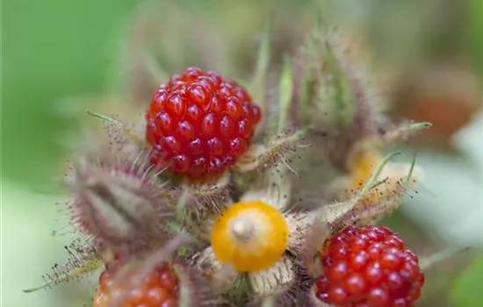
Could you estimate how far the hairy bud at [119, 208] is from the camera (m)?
0.117 m
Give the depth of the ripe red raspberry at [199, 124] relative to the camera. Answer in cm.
12.3 cm
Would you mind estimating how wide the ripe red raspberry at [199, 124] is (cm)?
1.1 cm
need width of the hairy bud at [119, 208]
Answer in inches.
0.3 in
